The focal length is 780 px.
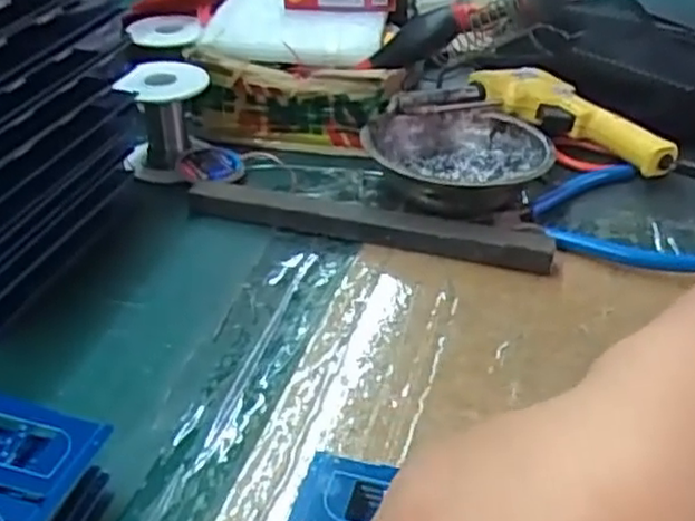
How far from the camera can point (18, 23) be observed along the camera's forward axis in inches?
15.22

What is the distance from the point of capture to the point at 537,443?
8.54 inches

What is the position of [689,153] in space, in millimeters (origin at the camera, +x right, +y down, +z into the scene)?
(257, -80, 575)

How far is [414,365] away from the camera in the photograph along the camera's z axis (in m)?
0.402

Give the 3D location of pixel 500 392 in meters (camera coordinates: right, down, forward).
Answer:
(0.076, 0.065, 0.389)

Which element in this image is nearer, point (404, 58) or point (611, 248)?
point (611, 248)

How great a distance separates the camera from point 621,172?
55.8cm

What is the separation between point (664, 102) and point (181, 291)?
1.237 feet

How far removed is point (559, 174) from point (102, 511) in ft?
1.223

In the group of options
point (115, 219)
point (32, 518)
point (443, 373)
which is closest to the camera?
point (32, 518)

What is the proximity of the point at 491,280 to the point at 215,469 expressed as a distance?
199 millimetres

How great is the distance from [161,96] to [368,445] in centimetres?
28.4

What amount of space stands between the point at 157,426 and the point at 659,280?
295 millimetres

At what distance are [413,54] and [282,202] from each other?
0.143m

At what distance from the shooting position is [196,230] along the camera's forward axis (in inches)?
20.22

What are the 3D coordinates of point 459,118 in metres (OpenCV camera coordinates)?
(0.082, -0.104, 0.568)

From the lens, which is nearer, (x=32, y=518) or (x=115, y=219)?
(x=32, y=518)

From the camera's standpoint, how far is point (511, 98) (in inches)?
22.84

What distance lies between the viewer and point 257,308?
0.446m

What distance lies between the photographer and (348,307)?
1.436 ft

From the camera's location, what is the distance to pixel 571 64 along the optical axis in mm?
617

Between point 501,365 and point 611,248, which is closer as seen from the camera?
point 501,365

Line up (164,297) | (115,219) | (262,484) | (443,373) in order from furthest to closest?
(115,219)
(164,297)
(443,373)
(262,484)
